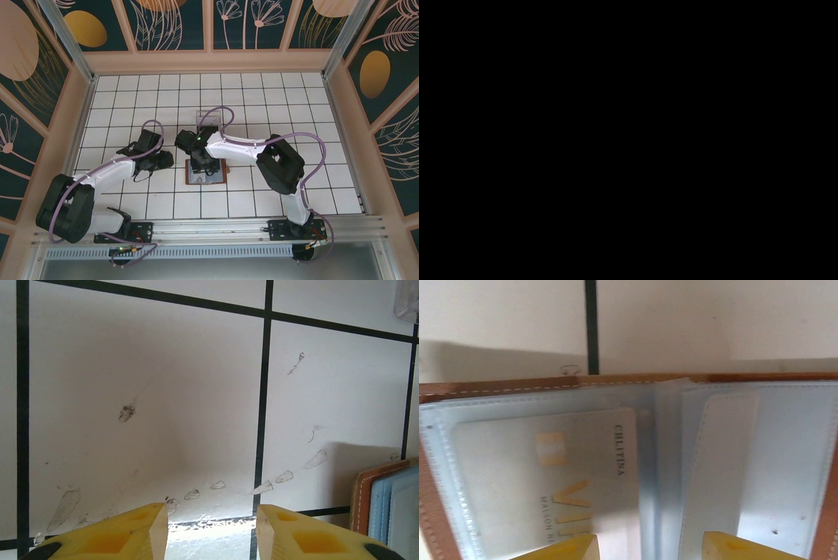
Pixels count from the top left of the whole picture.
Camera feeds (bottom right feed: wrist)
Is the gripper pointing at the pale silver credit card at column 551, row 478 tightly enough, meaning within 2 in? yes
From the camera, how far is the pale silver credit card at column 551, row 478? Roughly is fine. 4 in
